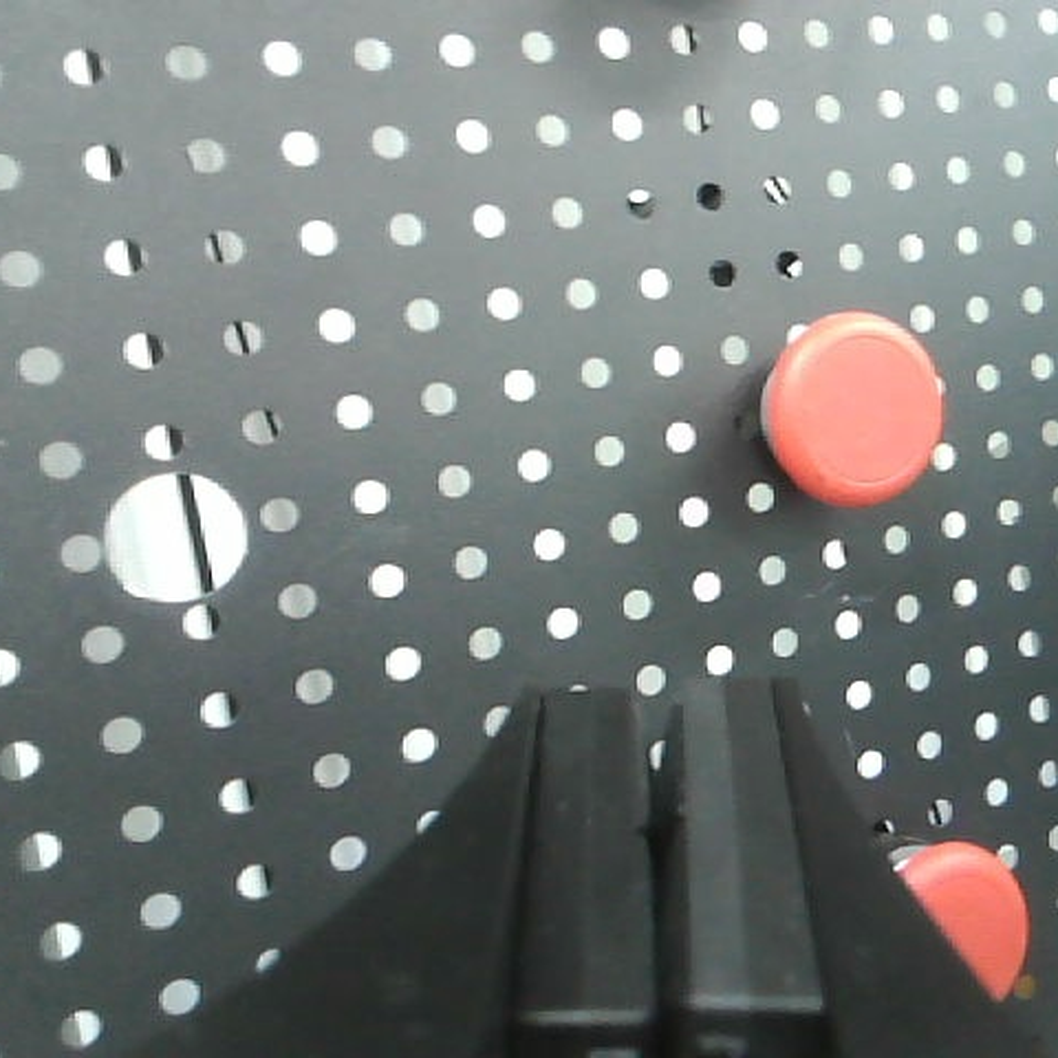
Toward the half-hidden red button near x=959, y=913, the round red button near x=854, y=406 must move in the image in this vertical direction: down.
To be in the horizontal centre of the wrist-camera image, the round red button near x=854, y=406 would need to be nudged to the left.
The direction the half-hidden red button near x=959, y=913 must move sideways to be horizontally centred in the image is left.
